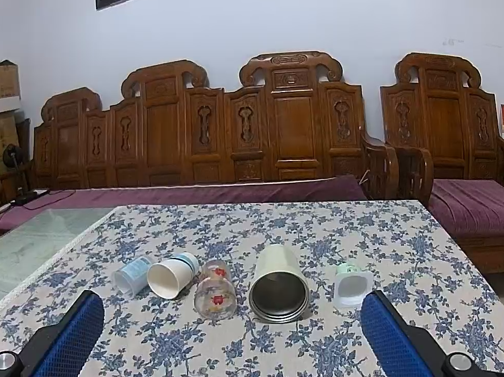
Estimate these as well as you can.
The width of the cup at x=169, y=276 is 63 mm.
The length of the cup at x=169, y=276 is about 99 mm.
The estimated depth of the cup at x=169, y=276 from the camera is 537 mm.
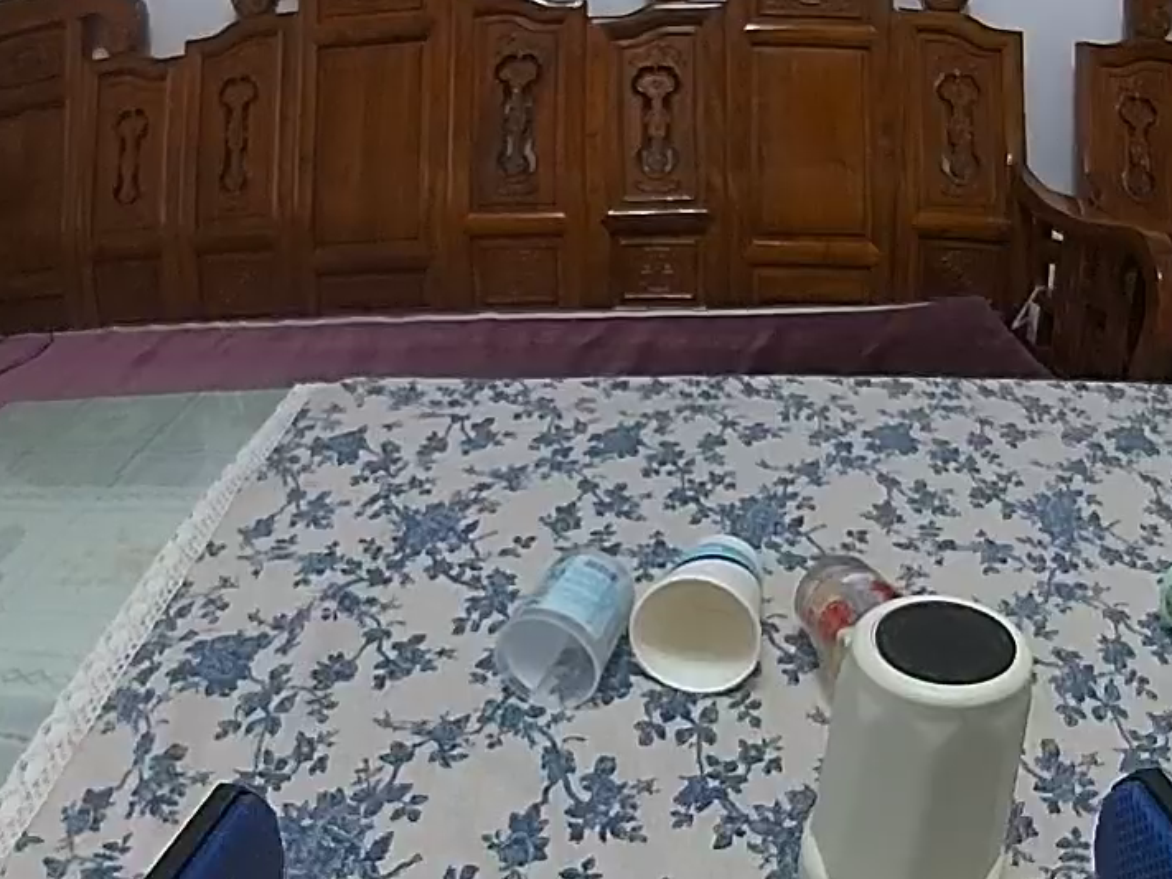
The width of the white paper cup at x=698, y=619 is 69 mm.
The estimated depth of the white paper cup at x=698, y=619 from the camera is 543 mm.
